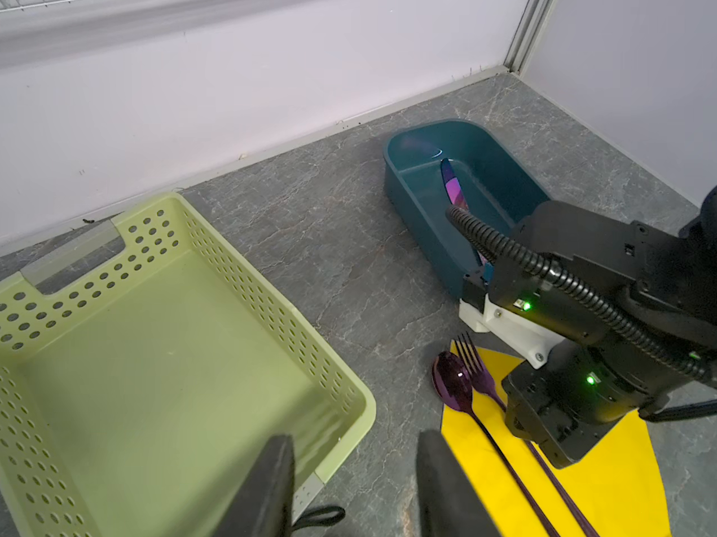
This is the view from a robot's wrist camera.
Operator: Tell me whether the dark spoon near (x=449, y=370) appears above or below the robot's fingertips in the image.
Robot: above
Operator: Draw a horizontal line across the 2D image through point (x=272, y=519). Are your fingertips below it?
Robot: no
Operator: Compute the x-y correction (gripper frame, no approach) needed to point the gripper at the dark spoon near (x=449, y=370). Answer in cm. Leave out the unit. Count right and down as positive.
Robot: [+10.1, +18.3]
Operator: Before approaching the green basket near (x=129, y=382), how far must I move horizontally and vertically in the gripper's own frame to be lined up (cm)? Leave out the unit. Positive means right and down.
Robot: [-20.5, +18.6]
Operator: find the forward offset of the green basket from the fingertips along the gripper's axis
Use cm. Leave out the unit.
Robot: 20.7
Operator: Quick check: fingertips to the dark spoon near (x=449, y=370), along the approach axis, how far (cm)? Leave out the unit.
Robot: 21.5
